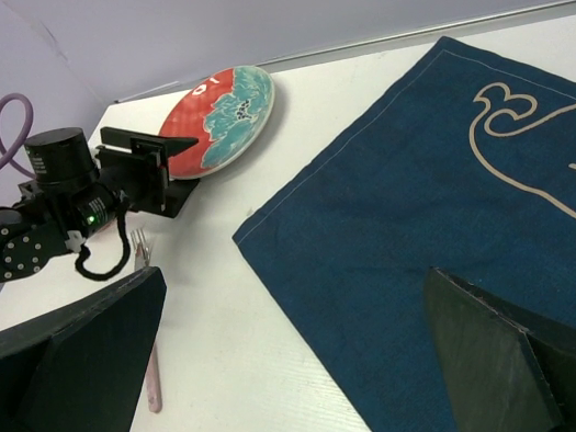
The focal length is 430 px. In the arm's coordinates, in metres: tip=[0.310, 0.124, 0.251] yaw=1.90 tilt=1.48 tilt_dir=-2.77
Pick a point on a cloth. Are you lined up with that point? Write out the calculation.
Cloth: at (493, 170)
Where the gripper would land if it went straight down: (440, 409)
Error right in the image ≈ 0.089 m
Error up in the image ≈ 0.205 m
Image right, in the arm's axes = (cos(yaw), sin(yaw)) = (cos(1.90), sin(1.90)) = (-0.323, 0.946)
Image up, in the arm's axes = (-sin(yaw), cos(yaw)) = (-0.946, -0.323)
Move = error right × image right + error up × image up = 0.089 × (-0.323, 0.946) + 0.205 × (-0.946, -0.323) = (-0.223, 0.018) m
New position = tip + move = (0.310, 0.124) + (-0.223, 0.018) = (0.087, 0.142) m
Distance to move = √((-0.223)² + 0.018²) = 0.224 m
Lined up (within 0.02 m)? 0.224 ≥ 0.02, so no
